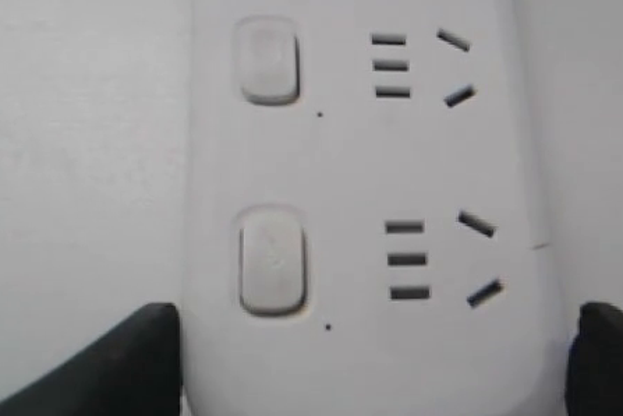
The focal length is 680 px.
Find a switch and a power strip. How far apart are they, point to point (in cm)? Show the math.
Switch: at (272, 236), depth ~ 12.4 cm
Power strip: at (371, 298), depth ~ 12.1 cm
Offset in the image plane ~ 2.1 cm
Depth offset = 12.4 - 12.1 = 0.3 cm
Straight-line distance = sqrt(offset in the image plane**2 + depth offset**2) = sqrt(2.1**2 + 0.3**2) = 2.1 cm
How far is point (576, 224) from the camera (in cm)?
16.7
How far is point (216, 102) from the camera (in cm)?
13.5
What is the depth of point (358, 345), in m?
0.118
